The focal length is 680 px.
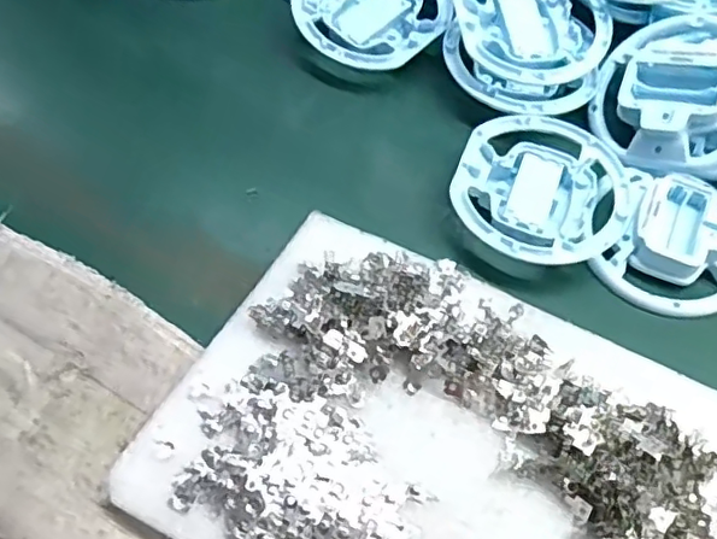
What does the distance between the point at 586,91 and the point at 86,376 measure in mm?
347

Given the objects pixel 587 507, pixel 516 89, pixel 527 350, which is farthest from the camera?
pixel 516 89

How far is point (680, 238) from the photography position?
0.392m

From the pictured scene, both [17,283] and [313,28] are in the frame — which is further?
[313,28]

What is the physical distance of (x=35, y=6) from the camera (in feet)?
1.761

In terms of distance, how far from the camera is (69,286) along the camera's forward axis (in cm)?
36.9

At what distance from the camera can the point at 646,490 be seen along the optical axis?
0.982 feet

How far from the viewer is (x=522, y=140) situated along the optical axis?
16.60 inches

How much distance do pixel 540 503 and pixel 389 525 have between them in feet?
0.234

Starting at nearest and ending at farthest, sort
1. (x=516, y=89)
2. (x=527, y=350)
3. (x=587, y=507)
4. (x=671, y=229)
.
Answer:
(x=587, y=507)
(x=527, y=350)
(x=671, y=229)
(x=516, y=89)

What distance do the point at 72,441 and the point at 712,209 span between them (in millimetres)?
364

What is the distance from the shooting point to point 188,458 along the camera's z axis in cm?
30.4

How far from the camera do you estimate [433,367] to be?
1.100 ft

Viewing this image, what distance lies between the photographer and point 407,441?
1.053 ft

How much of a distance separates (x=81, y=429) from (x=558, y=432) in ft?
0.741

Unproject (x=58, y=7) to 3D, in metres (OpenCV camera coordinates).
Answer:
(-0.219, -0.189, 0.532)

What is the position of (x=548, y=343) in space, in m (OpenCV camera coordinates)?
(0.099, 0.039, 0.348)

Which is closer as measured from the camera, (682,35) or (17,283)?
(17,283)

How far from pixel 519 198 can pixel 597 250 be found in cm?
5.4

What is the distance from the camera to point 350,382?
330 millimetres

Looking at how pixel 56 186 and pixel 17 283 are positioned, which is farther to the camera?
pixel 56 186

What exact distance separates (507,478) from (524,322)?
0.271 ft

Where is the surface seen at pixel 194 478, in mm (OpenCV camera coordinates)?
(-72, 93, 300)
